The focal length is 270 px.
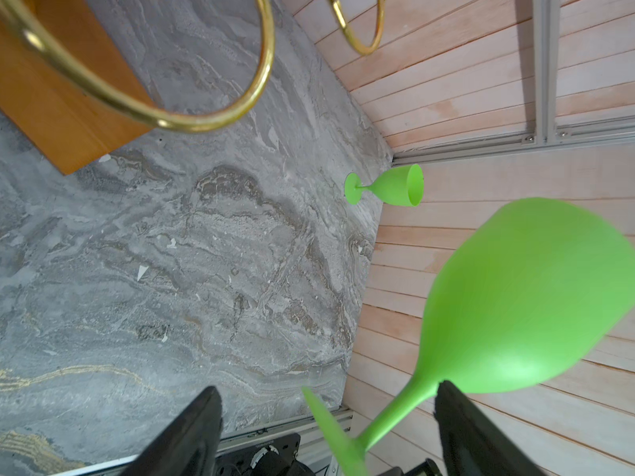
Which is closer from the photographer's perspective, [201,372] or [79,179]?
[79,179]

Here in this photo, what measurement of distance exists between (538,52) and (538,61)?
19 mm

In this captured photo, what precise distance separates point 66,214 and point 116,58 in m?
0.17

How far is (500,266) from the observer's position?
13.3cm

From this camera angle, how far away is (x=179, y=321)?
390 mm

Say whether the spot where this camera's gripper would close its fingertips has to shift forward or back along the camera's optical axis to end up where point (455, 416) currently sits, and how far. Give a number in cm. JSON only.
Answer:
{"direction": "back", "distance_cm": 1.7}

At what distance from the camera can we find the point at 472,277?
0.456 feet

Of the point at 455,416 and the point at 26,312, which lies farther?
the point at 26,312

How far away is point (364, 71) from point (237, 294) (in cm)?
53.2

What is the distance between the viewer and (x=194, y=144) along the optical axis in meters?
0.39

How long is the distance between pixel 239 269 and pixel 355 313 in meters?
0.39

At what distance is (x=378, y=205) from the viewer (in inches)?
30.69

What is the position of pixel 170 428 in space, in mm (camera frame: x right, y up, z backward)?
(-40, -49, -74)

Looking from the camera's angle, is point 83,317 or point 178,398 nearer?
point 83,317

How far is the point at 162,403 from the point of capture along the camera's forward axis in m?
0.38

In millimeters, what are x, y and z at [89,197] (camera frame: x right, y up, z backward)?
(-257, 43, -314)

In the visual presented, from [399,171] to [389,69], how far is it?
0.733 ft

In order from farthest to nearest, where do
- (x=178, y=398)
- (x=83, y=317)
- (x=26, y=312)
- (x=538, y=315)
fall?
(x=178, y=398)
(x=83, y=317)
(x=26, y=312)
(x=538, y=315)

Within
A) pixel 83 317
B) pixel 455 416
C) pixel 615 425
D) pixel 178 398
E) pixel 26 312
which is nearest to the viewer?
pixel 455 416

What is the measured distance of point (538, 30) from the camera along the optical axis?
40.2cm

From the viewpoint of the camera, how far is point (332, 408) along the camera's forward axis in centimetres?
68.2

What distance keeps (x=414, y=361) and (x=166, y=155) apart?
0.69 meters

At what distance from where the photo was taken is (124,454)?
34.7 cm

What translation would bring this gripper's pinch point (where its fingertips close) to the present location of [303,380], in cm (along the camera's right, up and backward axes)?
(-3.3, -24.2, -49.4)

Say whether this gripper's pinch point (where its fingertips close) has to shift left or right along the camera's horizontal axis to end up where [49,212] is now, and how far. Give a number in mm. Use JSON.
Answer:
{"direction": "left", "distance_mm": 282}

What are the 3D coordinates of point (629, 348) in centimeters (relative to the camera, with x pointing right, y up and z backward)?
(57.7, -19.0, -46.3)

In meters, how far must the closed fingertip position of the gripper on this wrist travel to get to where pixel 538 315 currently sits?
0.11
